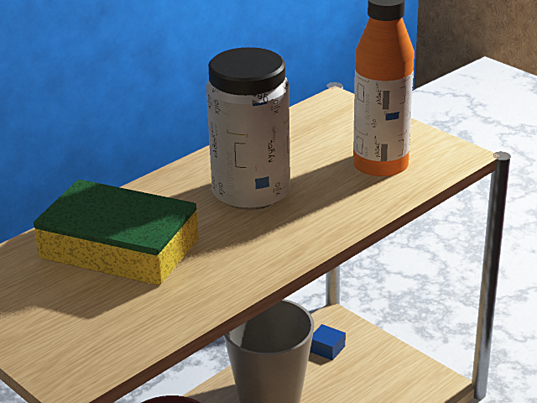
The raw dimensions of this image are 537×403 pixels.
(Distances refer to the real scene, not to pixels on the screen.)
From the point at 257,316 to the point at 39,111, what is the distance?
1.592 ft

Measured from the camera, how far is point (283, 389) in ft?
3.584

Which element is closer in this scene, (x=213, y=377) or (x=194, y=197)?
(x=194, y=197)

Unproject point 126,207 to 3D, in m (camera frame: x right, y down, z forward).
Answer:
(-0.110, 0.005, 0.885)

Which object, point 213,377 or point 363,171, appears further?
point 213,377

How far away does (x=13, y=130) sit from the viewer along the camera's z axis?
1441 millimetres

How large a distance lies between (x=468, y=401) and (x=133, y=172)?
65.3 centimetres

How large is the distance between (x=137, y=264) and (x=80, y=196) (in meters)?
0.088

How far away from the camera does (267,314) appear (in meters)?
1.136

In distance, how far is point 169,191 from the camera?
969 millimetres

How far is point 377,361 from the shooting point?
3.886 feet

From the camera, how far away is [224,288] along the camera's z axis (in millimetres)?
850

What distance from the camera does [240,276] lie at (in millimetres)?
863

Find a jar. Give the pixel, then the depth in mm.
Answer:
[248, 128], 895 mm

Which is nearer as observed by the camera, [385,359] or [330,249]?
[330,249]

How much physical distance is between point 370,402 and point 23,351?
0.444 metres

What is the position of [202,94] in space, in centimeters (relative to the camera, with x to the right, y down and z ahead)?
(-9.5, -15.4, 164.2)

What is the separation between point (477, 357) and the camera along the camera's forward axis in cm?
112.3

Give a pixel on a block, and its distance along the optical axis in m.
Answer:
[327, 342], 1.184 m
